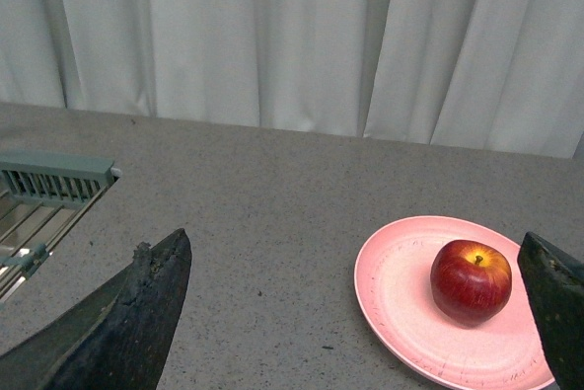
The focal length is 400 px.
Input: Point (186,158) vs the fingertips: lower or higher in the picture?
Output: higher
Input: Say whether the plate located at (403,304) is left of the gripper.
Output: no
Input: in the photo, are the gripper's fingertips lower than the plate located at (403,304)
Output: no
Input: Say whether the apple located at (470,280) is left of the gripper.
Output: no
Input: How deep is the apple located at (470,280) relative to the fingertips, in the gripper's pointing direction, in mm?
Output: roughly 193 millimeters
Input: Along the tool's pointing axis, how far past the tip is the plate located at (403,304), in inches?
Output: roughly 8.6 inches
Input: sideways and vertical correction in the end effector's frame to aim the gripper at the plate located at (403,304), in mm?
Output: right by 86 millimeters, then down by 270 millimeters
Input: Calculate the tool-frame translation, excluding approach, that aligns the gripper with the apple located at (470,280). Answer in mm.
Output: right by 138 millimeters, then down by 210 millimeters
